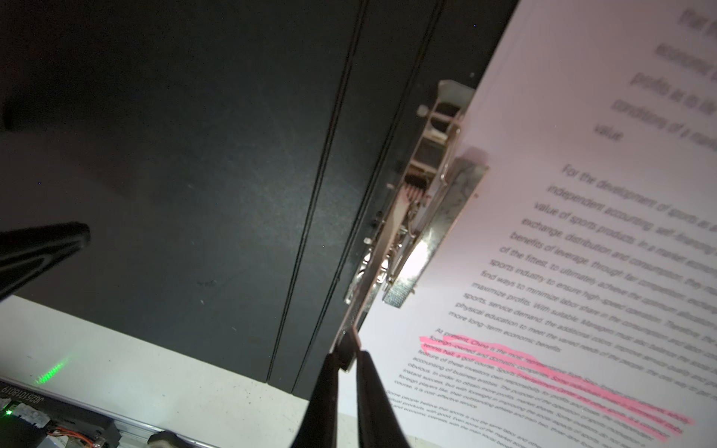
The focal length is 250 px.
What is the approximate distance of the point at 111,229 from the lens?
0.128m

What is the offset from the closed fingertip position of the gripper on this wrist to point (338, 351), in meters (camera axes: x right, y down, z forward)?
(-0.002, -0.004, 0.003)

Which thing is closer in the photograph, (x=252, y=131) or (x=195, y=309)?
(x=252, y=131)

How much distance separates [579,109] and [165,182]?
15.0 centimetres

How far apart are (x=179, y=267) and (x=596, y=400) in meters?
0.235

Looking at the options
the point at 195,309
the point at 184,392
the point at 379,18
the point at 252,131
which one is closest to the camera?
the point at 379,18

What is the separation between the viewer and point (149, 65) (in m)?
0.085

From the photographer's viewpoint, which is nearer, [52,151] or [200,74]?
[200,74]

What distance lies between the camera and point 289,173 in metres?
0.097

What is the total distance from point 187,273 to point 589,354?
206mm

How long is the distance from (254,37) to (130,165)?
76 millimetres

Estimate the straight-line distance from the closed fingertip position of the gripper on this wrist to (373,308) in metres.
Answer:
0.036

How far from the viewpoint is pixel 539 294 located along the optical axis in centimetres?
10.7

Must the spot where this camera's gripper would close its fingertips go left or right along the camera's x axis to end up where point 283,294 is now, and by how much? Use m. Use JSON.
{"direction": "left", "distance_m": 0.032}

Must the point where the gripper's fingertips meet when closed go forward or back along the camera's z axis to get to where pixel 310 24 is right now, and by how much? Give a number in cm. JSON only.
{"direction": "back", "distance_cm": 2.2}

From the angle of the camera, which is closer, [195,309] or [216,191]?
[216,191]

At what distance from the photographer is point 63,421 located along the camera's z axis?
0.933ft

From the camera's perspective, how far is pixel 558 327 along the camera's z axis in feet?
0.375

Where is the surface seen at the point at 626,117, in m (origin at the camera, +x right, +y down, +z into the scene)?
(0.079, -0.028, 0.071)

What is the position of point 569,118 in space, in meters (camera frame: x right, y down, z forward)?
(0.065, -0.028, 0.074)

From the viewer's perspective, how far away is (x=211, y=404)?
22.3 centimetres

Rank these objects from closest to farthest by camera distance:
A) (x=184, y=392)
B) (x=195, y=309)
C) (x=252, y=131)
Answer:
(x=252, y=131), (x=195, y=309), (x=184, y=392)

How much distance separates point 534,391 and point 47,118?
26.3 cm

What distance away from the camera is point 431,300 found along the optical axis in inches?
4.65

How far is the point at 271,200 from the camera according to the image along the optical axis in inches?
4.10

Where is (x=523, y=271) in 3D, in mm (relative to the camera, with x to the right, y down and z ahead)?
(72, 19, 102)

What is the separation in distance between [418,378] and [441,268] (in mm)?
82
